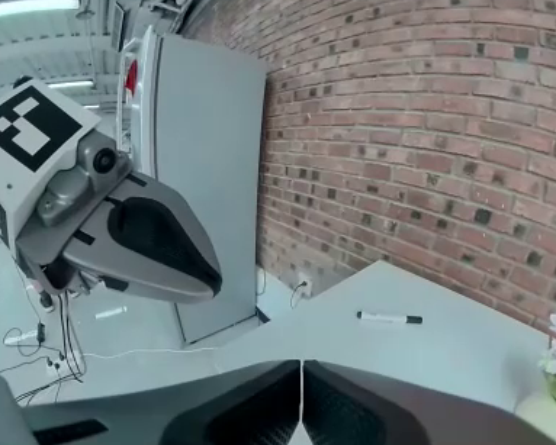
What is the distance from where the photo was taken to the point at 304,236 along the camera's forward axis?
105.0 cm

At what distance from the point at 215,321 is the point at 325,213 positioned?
90.9 cm

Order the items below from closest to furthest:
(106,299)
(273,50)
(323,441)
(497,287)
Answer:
(323,441) < (497,287) < (273,50) < (106,299)

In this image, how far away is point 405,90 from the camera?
60.1 centimetres

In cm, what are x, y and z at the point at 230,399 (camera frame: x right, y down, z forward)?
(-1.9, 6.1, 6.3)

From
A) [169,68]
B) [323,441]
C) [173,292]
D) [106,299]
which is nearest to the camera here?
[323,441]

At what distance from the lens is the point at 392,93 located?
63.7cm

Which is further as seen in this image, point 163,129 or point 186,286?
point 163,129

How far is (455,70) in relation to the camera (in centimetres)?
46.9

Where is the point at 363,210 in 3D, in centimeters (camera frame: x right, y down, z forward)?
(31.4, -4.8, 78.0)

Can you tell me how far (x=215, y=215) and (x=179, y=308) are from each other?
52.0 cm

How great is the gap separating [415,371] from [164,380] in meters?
1.19

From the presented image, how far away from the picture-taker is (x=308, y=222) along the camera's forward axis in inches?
40.15

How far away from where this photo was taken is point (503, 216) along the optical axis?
1.376 feet

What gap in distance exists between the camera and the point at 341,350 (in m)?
0.33

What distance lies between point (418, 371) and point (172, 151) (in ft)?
3.49

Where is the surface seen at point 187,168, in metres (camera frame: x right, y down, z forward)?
(-0.392, -0.238, 0.949)

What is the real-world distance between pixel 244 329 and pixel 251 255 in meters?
0.49

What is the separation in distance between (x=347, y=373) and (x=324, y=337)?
32.4cm

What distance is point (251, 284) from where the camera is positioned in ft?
4.42

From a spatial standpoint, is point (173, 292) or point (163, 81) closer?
point (173, 292)

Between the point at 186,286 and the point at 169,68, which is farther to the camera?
the point at 169,68

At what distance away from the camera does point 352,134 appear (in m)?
0.79
